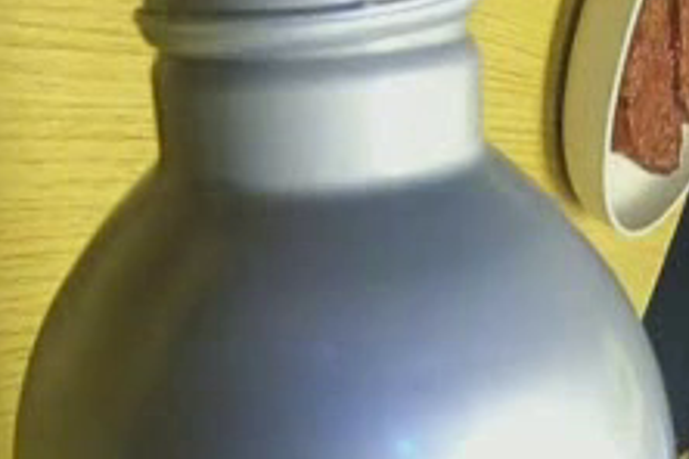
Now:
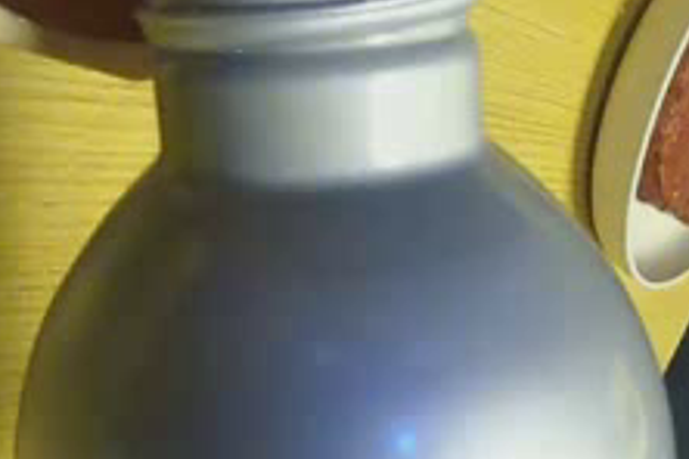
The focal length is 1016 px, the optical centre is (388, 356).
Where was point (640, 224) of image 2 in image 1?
[614, 175]
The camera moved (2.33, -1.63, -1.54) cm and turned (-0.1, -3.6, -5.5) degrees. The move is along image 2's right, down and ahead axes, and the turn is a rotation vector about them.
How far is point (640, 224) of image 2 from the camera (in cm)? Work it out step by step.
Match in image 1: (614, 175)
Lens distortion: too large to triangulate
Depth ≈ 47.9 cm
